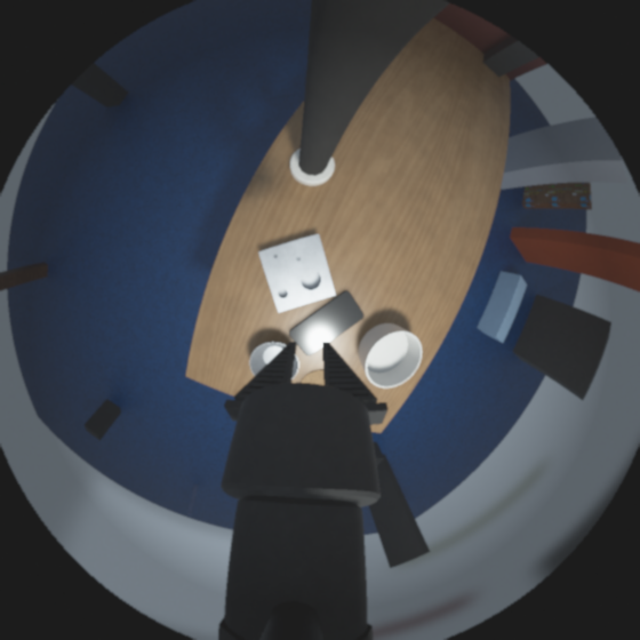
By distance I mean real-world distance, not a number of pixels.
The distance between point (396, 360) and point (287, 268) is 351 mm.
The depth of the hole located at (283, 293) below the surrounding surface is 16 mm.
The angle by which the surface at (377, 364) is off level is 0 deg.
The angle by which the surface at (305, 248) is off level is 0 deg.
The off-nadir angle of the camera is 19 deg.
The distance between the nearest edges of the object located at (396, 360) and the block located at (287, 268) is 124 mm.
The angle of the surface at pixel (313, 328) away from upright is 90 deg.
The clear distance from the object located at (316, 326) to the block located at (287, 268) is 9 mm.
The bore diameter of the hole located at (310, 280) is 41 mm.
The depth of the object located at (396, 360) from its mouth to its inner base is 59 mm.
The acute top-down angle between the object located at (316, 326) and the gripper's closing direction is 35 deg.
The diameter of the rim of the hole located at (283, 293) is 19 mm.
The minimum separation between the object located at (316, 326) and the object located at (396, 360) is 37 mm.
